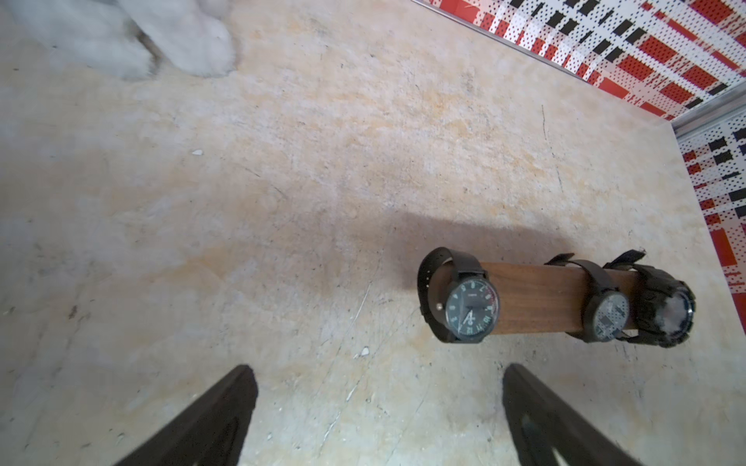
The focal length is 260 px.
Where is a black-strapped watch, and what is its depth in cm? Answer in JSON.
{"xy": [462, 314], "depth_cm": 17.1}
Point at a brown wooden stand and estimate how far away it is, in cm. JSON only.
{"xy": [542, 293], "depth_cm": 19.8}
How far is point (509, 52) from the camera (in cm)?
43.6
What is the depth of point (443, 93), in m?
0.357
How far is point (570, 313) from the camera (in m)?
0.205
